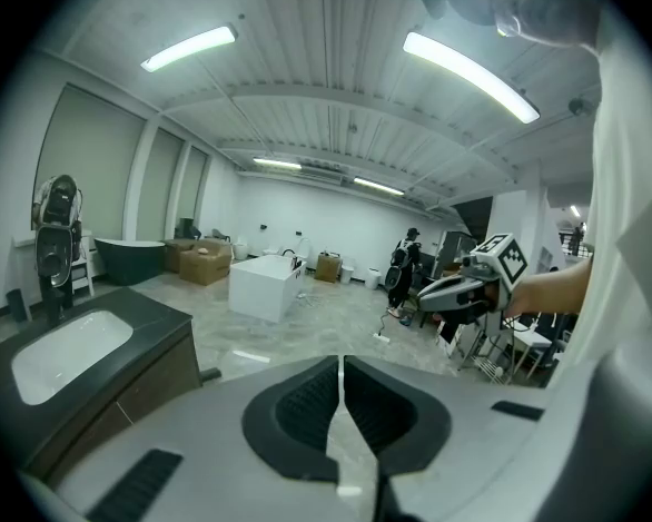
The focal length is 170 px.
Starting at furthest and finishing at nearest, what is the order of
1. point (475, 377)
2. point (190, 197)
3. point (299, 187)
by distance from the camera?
point (299, 187), point (190, 197), point (475, 377)

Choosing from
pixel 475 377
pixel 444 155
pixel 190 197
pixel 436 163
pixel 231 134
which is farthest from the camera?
pixel 190 197

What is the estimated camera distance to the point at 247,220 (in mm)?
5113

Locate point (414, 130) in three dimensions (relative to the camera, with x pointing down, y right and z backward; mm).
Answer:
(-1921, 1231, -1918)

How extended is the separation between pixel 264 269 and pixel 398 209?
14.888ft

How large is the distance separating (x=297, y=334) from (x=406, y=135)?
3.20m

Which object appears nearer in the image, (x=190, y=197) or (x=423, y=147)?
(x=423, y=147)

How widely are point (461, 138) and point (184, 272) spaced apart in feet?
14.99

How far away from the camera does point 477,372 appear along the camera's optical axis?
4.739 ft

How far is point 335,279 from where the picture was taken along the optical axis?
179.99 inches

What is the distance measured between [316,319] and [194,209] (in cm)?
401.6

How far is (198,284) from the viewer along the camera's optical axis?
246.7cm

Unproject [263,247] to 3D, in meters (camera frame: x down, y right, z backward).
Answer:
(-0.433, -1.991, -5.211)

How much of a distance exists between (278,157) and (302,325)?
392.3 centimetres

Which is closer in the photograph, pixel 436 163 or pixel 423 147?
pixel 423 147

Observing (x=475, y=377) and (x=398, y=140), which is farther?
(x=398, y=140)

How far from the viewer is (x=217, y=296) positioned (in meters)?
2.26

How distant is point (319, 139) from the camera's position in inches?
114.50

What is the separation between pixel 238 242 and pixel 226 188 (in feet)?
5.52

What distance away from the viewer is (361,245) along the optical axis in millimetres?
5117

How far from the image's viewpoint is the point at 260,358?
1.34 metres

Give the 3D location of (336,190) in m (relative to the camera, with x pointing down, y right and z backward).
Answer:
(-2.129, 0.298, -4.907)

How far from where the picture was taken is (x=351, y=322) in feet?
8.06
